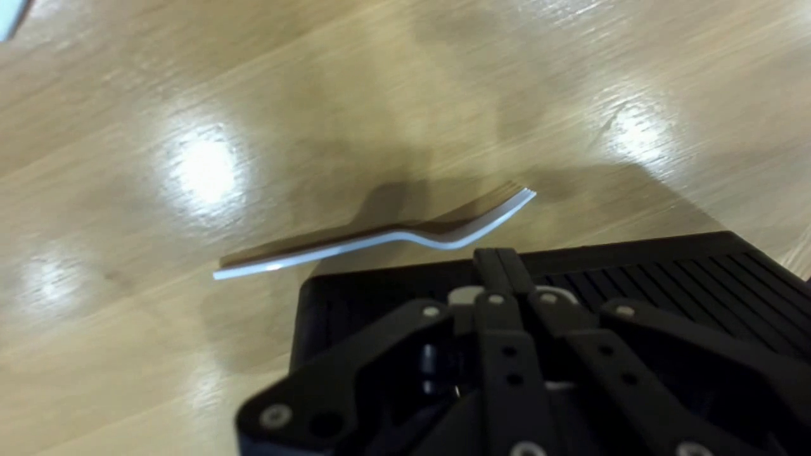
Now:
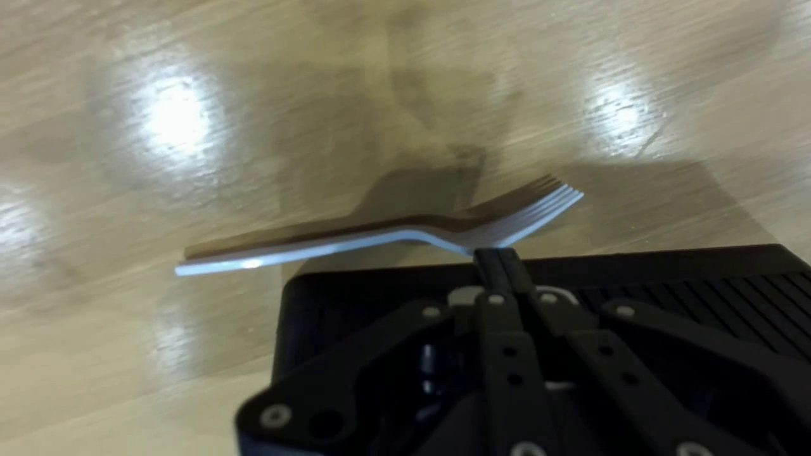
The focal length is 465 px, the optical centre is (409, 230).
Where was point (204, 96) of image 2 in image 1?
[232, 136]
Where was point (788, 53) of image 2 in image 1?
[694, 69]
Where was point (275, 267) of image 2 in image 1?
[293, 271]
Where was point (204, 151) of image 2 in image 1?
[234, 177]
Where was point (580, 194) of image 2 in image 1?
[539, 195]
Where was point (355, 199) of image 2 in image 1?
[354, 210]
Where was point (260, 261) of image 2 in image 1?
[279, 265]
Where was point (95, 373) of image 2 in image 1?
[149, 373]
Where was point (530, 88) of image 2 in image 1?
[485, 112]
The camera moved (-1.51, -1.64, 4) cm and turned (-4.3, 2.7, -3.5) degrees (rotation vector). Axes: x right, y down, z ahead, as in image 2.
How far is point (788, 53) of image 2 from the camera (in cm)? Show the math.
Match in image 1: (694, 69)
Lens distortion: small
Without the rotation = (694, 69) rotated by (4.3, -2.7, 3.5) degrees = (682, 51)
Shift in x = 682 - 788 = -106 px
Pixels from centre = 682 - 409 = 273 px
Depth = (focal length * move right - pixels from centre * move ahead) / shift = (465 * (-1.51) - 273 * 4) / (-106) = (-702.15 - 1092) / (-106) = -1794.15 / (-106) = 16.9 cm
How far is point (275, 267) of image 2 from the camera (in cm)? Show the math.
Match in image 1: (293, 271)
Lens distortion: small
Without the rotation = (293, 271) rotated by (4.3, -2.7, 3.5) degrees = (269, 228)
Shift in y = 228 - 267 = -39 px
Pixels from centre = 228 - 230 = -2 px
Depth = (focal length * move down - pixels from centre * move ahead) / shift = (465 * (-1.64) - (-2) * 4) / (-39) = (-762.6 - (-8)) / (-39) = -754.6 / (-39) = 19.3 cm
